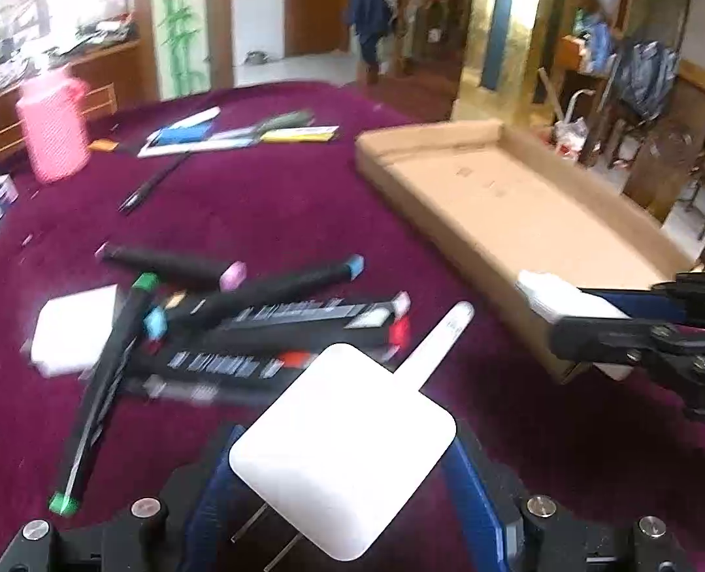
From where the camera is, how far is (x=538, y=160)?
0.42 m

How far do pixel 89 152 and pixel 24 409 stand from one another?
0.42 metres

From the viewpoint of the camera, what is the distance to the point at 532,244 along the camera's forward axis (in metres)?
0.32

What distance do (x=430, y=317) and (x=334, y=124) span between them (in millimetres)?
363

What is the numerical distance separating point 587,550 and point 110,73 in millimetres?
1308

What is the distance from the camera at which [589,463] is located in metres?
0.18

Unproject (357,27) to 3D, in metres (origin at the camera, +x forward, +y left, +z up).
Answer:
(2.760, -0.055, 2.081)

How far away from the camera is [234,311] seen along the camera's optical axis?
0.23 meters

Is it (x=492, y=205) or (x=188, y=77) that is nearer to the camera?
(x=492, y=205)

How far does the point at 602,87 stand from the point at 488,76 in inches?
32.00

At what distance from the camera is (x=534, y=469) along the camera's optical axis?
0.18 meters

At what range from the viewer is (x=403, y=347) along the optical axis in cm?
24.3

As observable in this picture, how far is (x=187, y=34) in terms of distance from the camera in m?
1.08

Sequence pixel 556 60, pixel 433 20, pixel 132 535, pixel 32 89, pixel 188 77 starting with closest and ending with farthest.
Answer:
1. pixel 132 535
2. pixel 32 89
3. pixel 188 77
4. pixel 556 60
5. pixel 433 20

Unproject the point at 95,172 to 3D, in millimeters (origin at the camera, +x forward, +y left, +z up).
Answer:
(413, 314, 149)

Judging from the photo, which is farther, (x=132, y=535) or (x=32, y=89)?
(x=32, y=89)

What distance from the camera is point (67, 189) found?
383 millimetres
